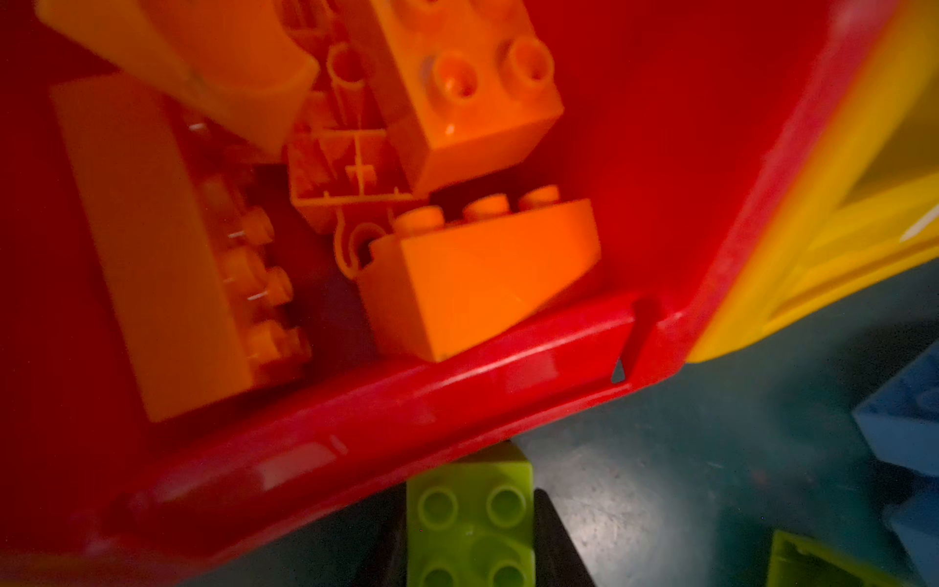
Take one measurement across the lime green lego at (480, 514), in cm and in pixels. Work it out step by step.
Actual span: about 3.0 cm
Edge pixels: (407, 515), (532, 514)
Apparent span = sqrt((532 - 407)^2 + (515 - 514)^2) = 125 px
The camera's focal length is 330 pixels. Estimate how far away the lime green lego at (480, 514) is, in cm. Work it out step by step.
Distance from the camera = focal length * actual span / apparent span = 330 * 3.0 / 125 = 7.9 cm
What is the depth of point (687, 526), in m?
0.107
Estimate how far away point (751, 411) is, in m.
0.112
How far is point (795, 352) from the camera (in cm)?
11.6
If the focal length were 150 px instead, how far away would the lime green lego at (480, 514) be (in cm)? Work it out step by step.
Distance from the camera = focal length * actual span / apparent span = 150 * 3.0 / 125 = 3.6 cm
